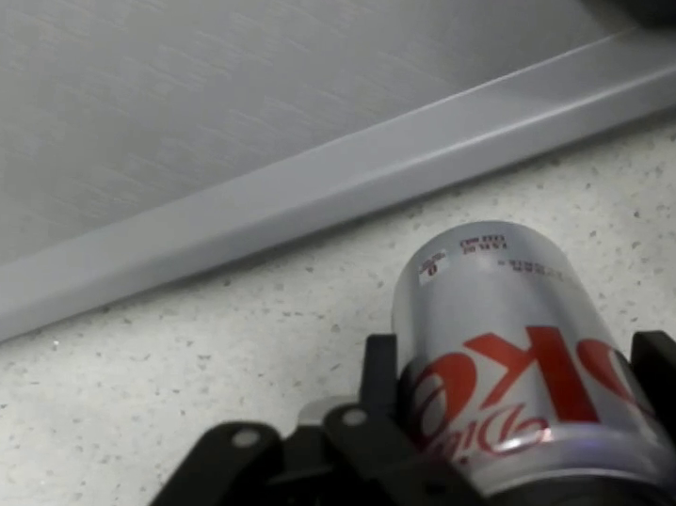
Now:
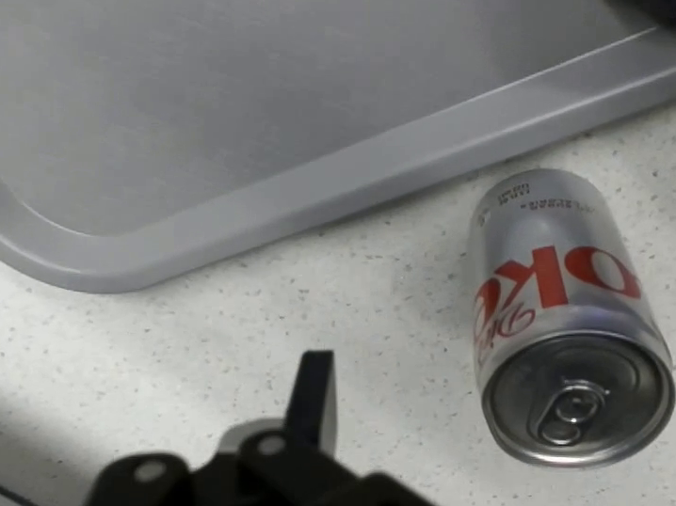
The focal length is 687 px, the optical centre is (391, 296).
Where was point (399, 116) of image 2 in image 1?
[323, 130]
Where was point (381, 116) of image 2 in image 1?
[301, 129]
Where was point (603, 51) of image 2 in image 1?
[572, 54]
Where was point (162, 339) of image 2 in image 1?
[22, 418]
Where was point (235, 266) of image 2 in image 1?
[118, 323]
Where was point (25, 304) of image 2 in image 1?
out of view
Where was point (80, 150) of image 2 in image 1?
out of view
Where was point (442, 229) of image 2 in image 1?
[378, 279]
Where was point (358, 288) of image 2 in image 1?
[273, 354]
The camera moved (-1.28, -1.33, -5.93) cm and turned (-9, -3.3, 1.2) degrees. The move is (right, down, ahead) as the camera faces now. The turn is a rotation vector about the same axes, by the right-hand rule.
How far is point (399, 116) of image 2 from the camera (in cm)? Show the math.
Match in image 1: (323, 130)
Lens distortion: small
Without the rotation = (323, 130) rotated by (9, 3.3, -1.2) degrees = (356, 12)
Parallax in y = 12 − 116 = -104 px
Pixels from centre = 12 − 296 = -284 px
Depth = (focal length × move down − pixels from centre × move ahead) / parallax = (687 × (-1.33) − (-284) × (-5.93)) / (-104) = (-913.71 − 1684.12) / (-104) = -2597.83 / (-104) = 25.0 cm
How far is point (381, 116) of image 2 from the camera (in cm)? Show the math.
Match in image 1: (301, 129)
Lens distortion: small
Without the rotation = (301, 129) rotated by (9, 3.3, -1.2) degrees = (333, 12)
Parallax in y = 12 − 116 = -104 px
Pixels from centre = 12 − 296 = -284 px
Depth = (focal length × move down − pixels from centre × move ahead) / parallax = (687 × (-1.33) − (-284) × (-5.93)) / (-104) = (-913.71 − 1684.12) / (-104) = -2597.83 / (-104) = 25.0 cm
